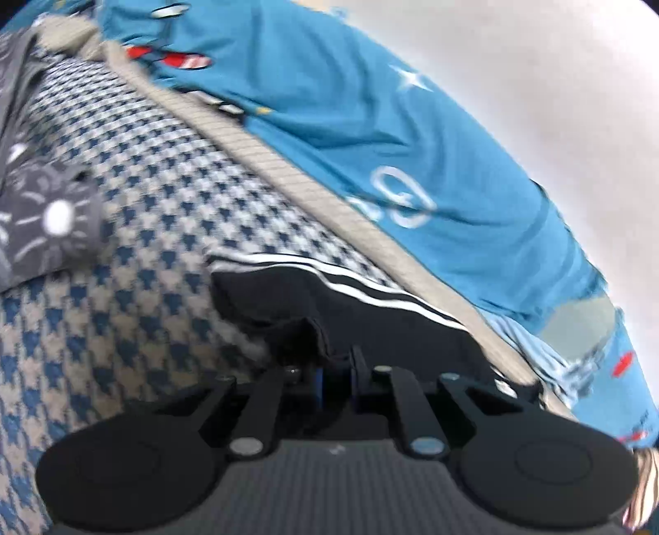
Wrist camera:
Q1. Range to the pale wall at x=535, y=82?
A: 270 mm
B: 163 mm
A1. A

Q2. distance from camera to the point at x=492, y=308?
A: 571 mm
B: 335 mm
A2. B

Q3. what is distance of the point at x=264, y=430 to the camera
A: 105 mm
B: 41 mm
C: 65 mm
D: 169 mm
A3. C

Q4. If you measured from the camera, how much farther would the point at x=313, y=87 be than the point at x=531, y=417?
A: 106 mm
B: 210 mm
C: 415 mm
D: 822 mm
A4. B

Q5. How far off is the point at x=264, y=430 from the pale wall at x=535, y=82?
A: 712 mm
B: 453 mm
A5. B

